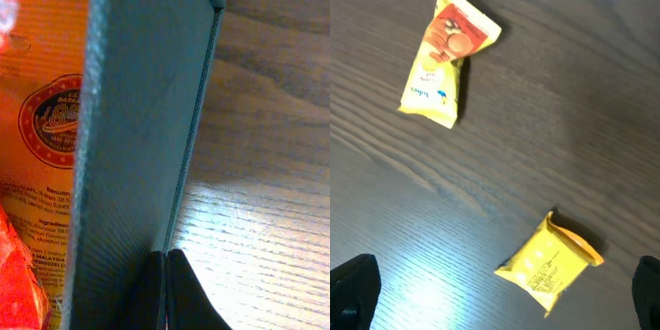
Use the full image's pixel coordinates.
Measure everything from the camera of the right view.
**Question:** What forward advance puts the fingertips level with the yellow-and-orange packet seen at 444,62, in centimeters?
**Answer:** around 21.9 cm

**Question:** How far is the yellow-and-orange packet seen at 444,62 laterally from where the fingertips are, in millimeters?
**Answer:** left: 54 mm

